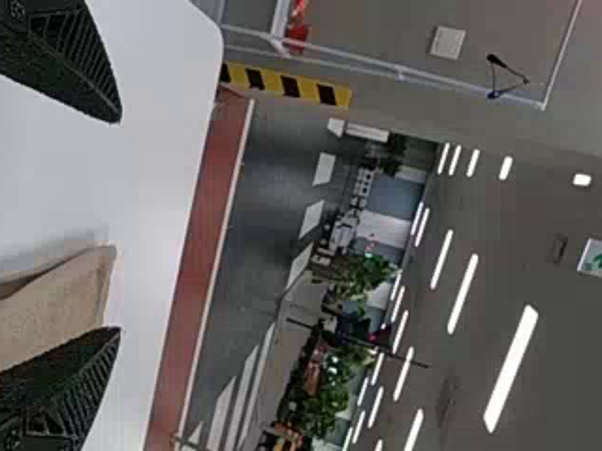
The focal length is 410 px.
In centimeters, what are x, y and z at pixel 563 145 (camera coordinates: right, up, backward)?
(113.3, 34.7, -180.2)

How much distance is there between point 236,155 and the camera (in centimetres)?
304.8

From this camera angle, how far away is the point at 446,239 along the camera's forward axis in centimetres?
837.5

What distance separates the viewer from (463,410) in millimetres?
4807

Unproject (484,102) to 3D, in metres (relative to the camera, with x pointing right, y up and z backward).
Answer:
(0.817, 0.551, -1.848)

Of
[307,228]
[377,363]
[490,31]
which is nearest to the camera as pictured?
[490,31]

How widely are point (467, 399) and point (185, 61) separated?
5.317 m

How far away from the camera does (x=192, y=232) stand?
8.758 feet

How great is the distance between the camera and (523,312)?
4017mm

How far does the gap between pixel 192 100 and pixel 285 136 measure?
3813 mm

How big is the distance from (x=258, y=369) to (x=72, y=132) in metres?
6.314

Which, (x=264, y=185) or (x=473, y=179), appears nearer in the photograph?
(x=264, y=185)

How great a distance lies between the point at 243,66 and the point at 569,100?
4.862ft

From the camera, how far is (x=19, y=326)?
1.076 feet

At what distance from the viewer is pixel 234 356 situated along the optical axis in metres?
4.680

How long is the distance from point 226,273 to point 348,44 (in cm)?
231.9

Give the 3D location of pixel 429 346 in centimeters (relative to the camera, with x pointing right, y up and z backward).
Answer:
(223.1, -211.5, -719.1)

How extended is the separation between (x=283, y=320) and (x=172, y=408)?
3.813 m

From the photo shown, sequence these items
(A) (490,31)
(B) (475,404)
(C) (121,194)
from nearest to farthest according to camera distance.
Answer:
(C) (121,194) < (A) (490,31) < (B) (475,404)

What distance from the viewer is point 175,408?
10.784 ft

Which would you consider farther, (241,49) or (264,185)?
(264,185)

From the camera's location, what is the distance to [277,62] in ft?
6.554

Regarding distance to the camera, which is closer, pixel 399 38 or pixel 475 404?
pixel 399 38
